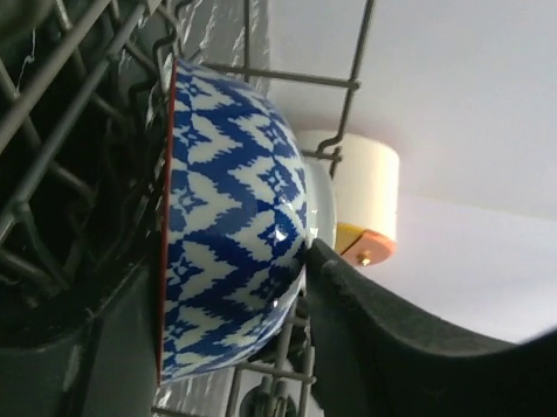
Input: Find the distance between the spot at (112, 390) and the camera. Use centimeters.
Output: approximately 8.4 cm
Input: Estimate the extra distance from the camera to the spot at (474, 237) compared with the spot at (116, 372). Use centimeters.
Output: approximately 88.1 cm
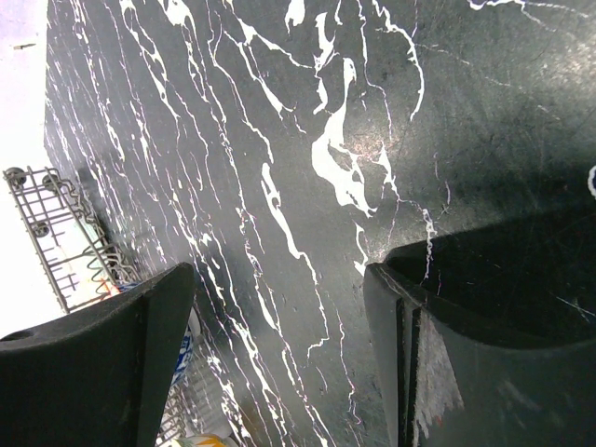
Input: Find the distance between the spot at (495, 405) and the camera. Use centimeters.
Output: approximately 6.0 cm
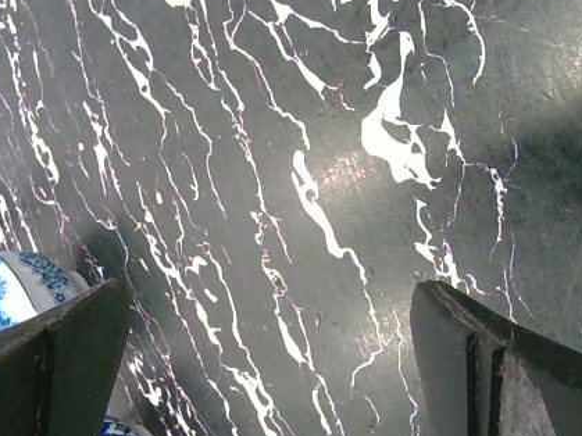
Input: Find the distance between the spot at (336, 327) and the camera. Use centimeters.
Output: approximately 26.5 cm
